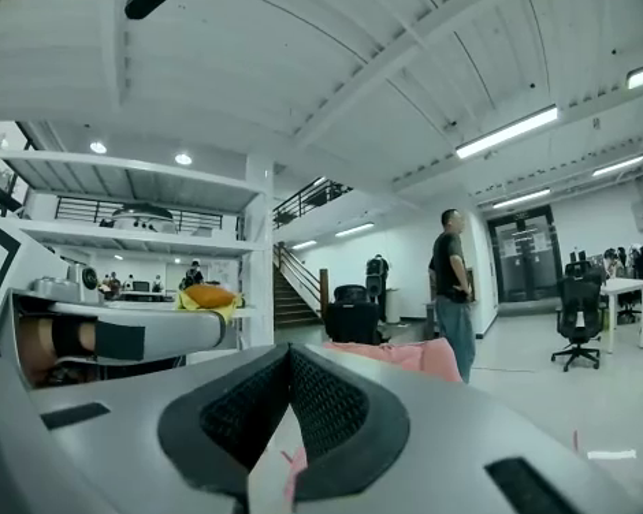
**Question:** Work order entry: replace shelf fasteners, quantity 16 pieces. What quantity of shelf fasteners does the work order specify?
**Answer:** The work order specifies 16 pieces.

**Question:** Determine the distance from the chair near (416, 358) to the point at (439, 362).
**Answer:** 11.1 centimeters.

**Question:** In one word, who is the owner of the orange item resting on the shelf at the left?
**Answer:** Unknown

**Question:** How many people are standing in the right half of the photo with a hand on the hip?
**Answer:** One person

**Question:** If you measured from the camera, how much farther would the chair near (416, 358) be than the point at (136, 335)?
**Answer:** 84.5 centimeters.

**Question:** How much distance separates the camera from the point at (318, 427)?
**Answer:** 8.0 centimeters.

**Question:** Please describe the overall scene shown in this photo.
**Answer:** The photo shows a bright indoor workspace with white walls, a white beamed ceiling and long ceiling lights, seen past a grey and black gripper in the foreground. A man in a dark shirt and jeans stands near the centre right, with black office chairs on either side of him. White shelving is at the left, and a staircase rises in the background.

